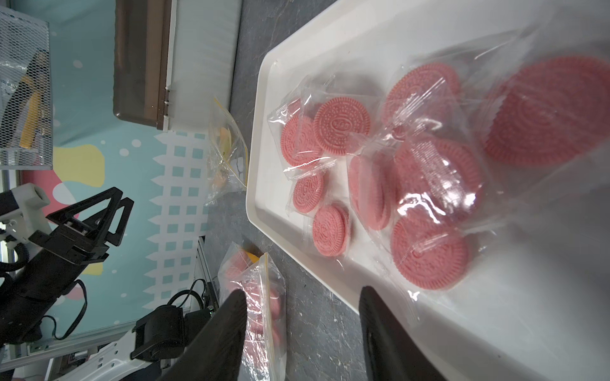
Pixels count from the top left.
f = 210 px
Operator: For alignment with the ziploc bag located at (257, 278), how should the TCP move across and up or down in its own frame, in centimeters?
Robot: left: 5.2, down: 11.9
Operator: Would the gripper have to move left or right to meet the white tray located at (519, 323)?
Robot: right
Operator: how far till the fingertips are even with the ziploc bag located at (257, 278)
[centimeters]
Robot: 11.7
